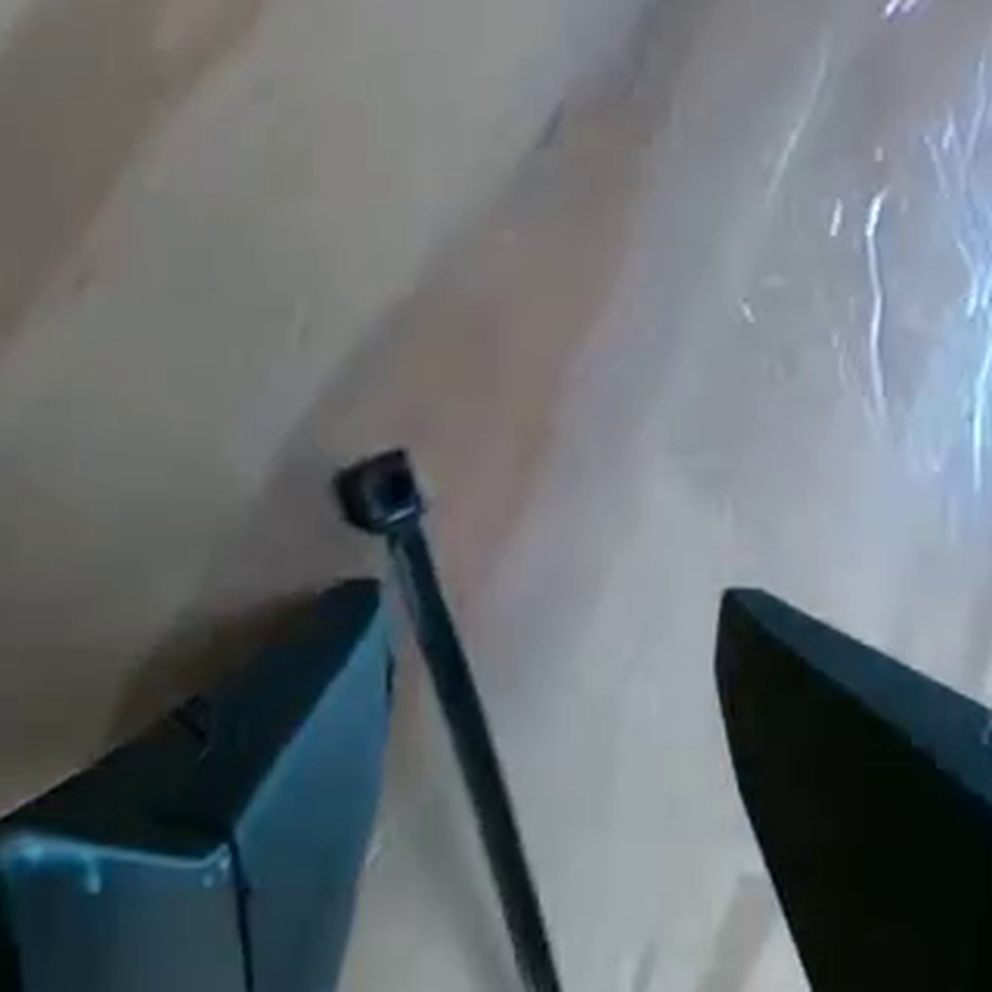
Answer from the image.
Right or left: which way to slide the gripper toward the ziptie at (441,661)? Left
